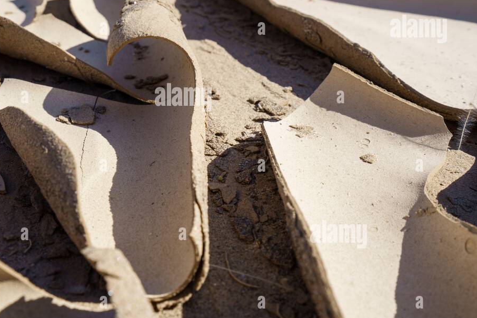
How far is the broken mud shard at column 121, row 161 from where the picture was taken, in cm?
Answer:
26.8 cm.
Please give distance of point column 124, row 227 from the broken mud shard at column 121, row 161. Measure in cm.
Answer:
4.2 cm.
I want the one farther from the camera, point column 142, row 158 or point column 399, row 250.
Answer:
Point column 142, row 158.
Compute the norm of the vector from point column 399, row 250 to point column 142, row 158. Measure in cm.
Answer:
12.4 cm.
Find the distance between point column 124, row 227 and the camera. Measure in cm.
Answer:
23.6 cm.
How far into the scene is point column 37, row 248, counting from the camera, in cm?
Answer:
23.2 cm.
